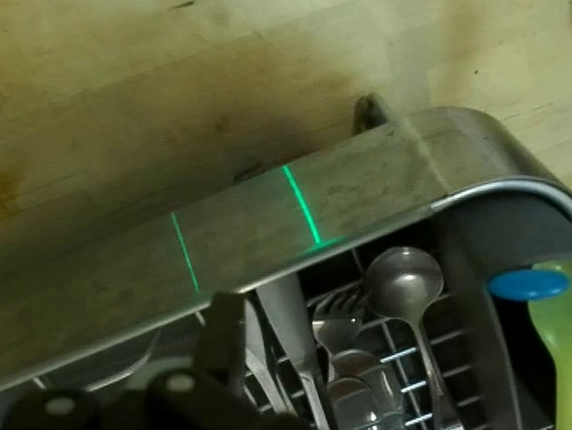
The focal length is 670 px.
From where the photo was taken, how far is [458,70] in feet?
1.139

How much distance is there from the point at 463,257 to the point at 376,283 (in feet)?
0.287

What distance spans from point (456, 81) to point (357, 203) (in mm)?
131

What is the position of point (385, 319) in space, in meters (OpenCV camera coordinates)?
(0.054, 0.057, 0.361)

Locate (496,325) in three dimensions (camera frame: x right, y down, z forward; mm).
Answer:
(72, 38, 227)

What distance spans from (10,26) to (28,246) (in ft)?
0.383

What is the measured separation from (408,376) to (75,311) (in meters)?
0.207

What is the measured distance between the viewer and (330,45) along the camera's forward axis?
1.077 feet

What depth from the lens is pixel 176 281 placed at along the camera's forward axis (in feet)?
0.841

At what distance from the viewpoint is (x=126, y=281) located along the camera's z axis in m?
0.267

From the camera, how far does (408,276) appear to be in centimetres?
32.5

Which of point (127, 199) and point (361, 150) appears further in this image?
point (127, 199)

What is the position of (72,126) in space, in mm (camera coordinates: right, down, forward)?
(-103, -42, 328)

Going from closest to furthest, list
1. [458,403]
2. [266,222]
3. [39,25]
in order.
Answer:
[266,222], [39,25], [458,403]

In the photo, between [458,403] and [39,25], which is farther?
[458,403]

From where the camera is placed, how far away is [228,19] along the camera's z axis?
0.313m

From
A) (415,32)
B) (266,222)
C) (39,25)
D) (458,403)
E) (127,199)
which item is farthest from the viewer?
(458,403)

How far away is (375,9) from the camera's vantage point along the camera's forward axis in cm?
32.2

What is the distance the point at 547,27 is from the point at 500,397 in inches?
7.34

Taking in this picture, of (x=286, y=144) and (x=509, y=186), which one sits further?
(x=286, y=144)

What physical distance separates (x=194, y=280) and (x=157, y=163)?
11.1cm

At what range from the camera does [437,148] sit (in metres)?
0.264

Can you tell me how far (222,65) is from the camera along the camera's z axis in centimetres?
32.5
